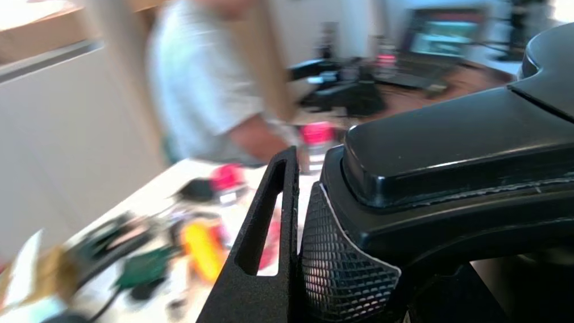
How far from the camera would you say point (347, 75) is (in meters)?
1.239

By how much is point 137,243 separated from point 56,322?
191mm

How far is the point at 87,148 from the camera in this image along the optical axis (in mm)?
1874

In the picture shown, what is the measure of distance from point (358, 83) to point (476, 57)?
50.8 centimetres

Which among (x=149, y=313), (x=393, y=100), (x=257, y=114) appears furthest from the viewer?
(x=393, y=100)

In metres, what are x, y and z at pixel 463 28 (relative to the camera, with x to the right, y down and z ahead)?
(0.627, -0.473, 1.299)

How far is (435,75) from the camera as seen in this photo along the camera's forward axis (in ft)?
4.075

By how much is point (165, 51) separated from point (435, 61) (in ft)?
3.095

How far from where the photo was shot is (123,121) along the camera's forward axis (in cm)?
202.7

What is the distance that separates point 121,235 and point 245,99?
0.431 meters

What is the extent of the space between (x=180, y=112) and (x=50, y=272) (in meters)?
0.515

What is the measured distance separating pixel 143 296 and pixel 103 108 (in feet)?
5.258

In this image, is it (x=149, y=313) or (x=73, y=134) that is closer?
(x=149, y=313)

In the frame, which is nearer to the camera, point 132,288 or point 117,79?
point 132,288

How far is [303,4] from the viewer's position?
138.94 inches

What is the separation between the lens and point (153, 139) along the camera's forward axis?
2150mm

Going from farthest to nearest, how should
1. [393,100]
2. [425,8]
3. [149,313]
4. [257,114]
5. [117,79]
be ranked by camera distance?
[117,79] → [425,8] → [393,100] → [257,114] → [149,313]

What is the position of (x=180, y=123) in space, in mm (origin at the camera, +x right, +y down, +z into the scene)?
(-291, -102, 1028)

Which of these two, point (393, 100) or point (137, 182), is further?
point (137, 182)

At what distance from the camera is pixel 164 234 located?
72.0cm

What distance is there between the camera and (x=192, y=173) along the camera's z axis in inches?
38.14

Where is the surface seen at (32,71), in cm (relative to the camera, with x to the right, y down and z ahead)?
(-112.2, -39.6, 168.8)

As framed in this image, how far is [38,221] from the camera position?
1.710 m
